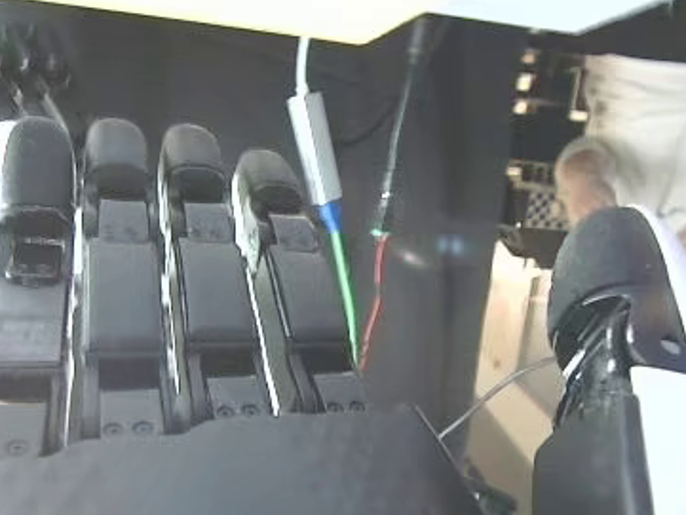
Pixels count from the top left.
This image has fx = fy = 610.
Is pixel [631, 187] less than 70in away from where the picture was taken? yes
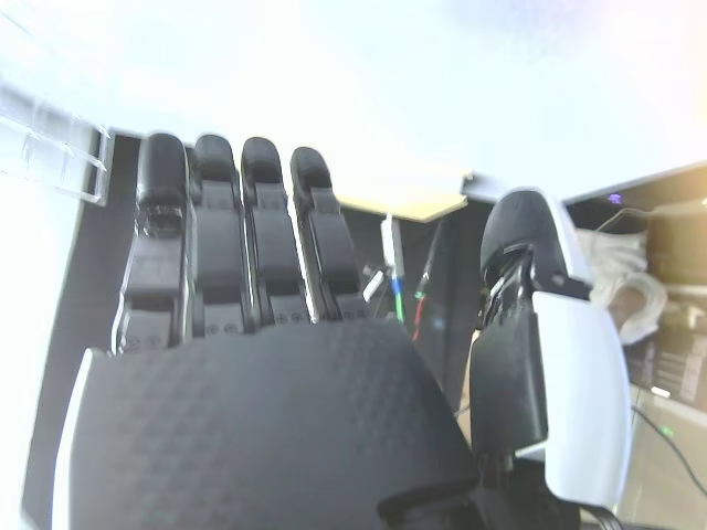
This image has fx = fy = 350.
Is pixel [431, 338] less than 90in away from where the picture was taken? yes
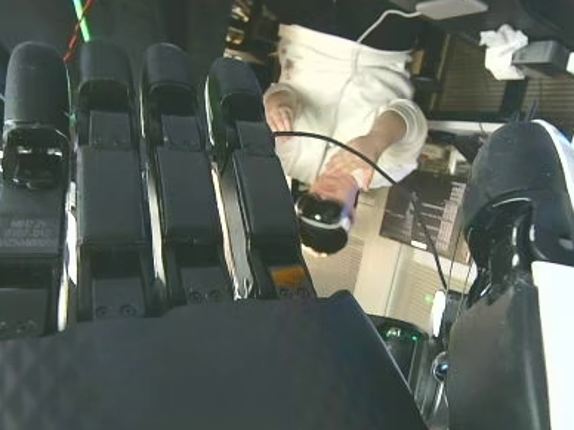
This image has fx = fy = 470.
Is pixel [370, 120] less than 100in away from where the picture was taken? yes
